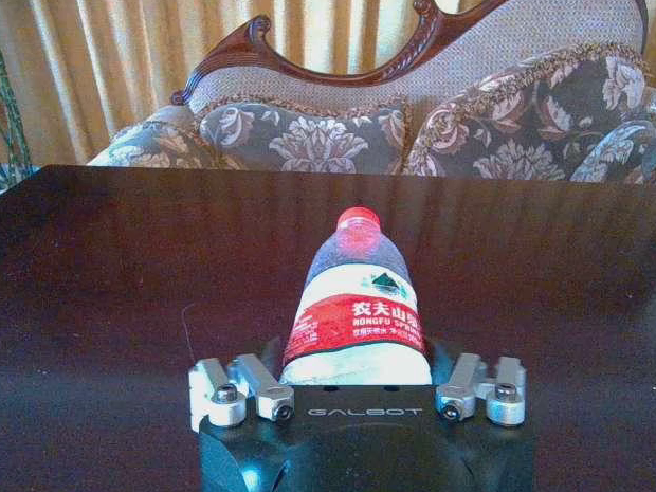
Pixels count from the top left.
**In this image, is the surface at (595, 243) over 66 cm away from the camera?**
No

